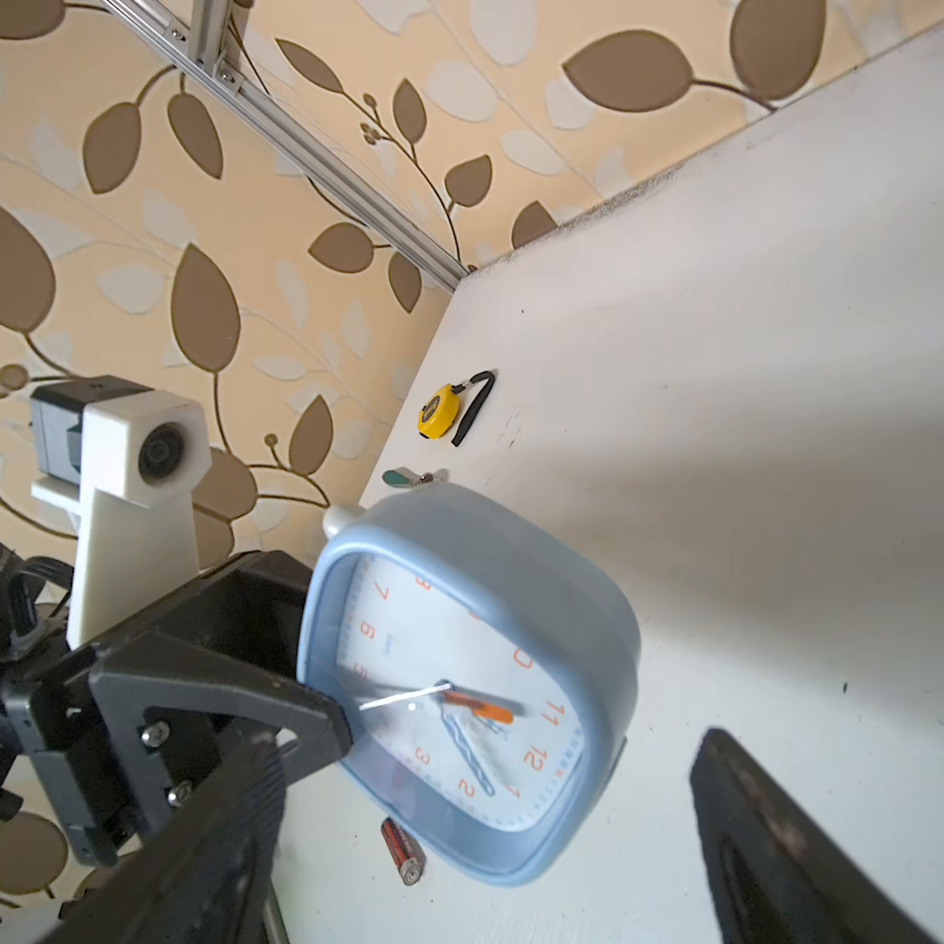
The distance between the lens and the alarm at [473, 640] is 14.0cm.
Projected onto the approach axis, the distance from the fingertips to the white dial comes to 3.7cm.
Laterally, the alarm at [473, 640] lies away from the gripper tips by 0.2cm left.
